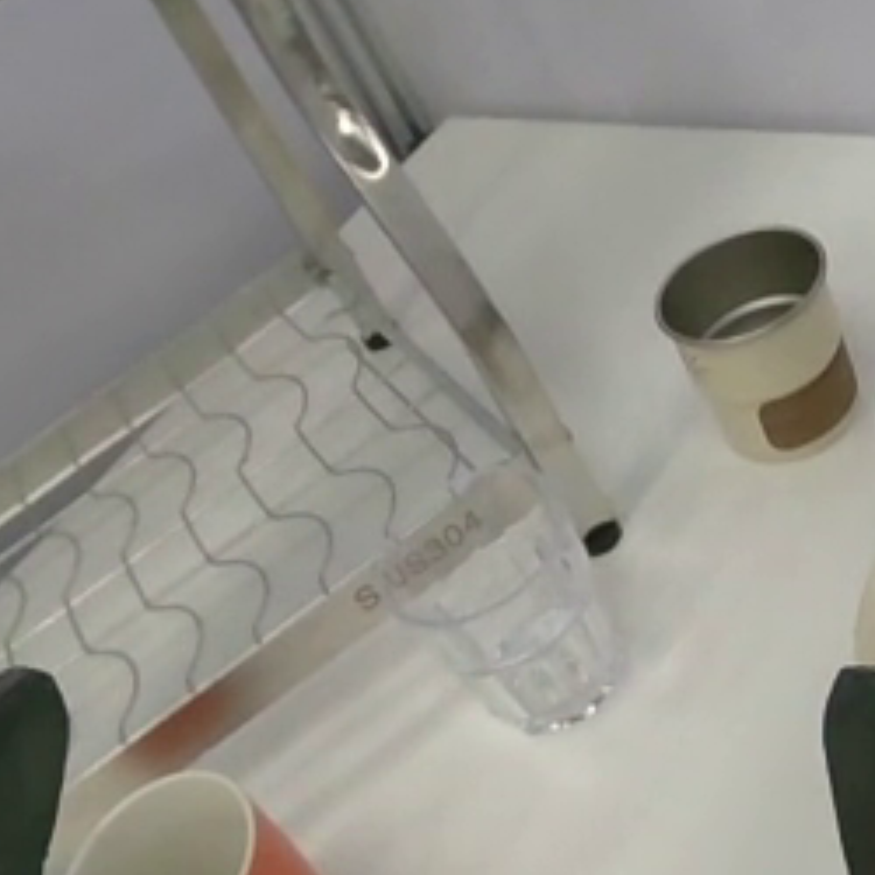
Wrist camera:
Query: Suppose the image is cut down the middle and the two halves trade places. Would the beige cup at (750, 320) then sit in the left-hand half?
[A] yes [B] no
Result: [A] yes
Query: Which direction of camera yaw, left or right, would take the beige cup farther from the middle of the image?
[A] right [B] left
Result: [B] left
